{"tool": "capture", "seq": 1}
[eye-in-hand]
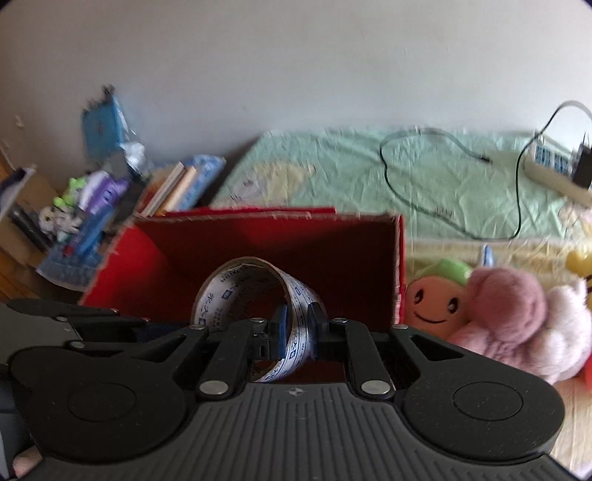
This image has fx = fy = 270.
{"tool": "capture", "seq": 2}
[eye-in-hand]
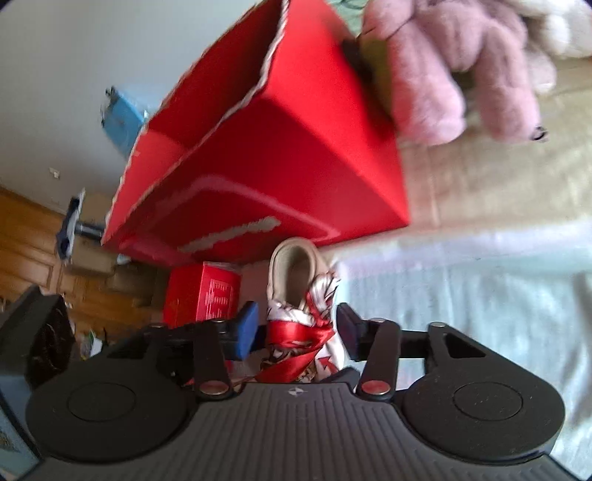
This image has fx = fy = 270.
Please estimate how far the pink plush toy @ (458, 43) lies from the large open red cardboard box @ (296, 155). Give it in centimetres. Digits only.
11.0
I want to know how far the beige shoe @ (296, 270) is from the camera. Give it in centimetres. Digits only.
18.9
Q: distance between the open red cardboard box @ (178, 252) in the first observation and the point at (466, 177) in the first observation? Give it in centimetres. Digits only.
44.8
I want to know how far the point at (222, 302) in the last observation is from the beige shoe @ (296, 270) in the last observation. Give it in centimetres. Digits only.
10.0
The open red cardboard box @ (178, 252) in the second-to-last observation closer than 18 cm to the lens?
No.
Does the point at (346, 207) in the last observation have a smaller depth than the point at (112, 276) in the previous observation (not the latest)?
Yes.
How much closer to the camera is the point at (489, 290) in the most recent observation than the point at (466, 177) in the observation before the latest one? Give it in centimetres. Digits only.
26.6
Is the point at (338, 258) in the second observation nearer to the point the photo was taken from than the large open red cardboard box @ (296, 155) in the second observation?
No.
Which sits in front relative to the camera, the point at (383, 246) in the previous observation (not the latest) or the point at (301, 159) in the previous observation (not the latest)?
point at (383, 246) in the previous observation (not the latest)
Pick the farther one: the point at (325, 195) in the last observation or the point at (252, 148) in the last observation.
point at (325, 195) in the last observation
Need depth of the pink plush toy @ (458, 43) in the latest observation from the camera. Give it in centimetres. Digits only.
10.0
